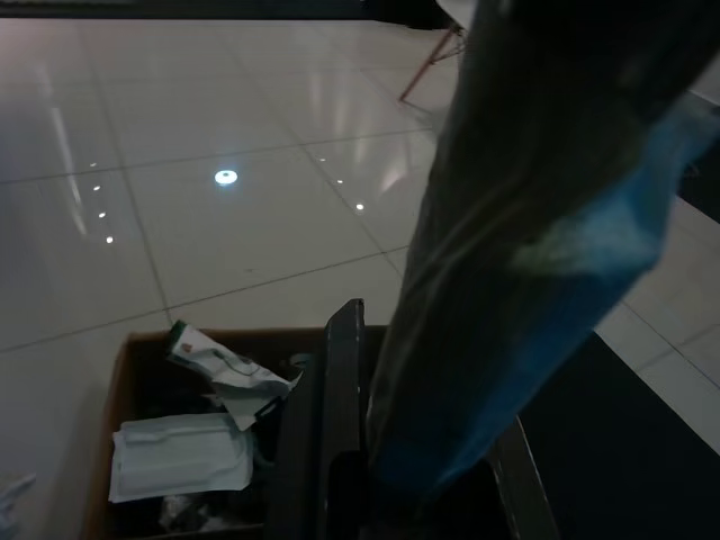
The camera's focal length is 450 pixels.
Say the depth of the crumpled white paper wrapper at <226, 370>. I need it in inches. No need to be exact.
Its depth is about 26 inches.
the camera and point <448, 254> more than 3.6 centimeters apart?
yes
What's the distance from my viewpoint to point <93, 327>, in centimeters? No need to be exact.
It's 83 centimeters away.
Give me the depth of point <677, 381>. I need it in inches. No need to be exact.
Roughly 38 inches.
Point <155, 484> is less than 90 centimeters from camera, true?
yes
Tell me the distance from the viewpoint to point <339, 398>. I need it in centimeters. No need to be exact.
7 centimeters from the camera.
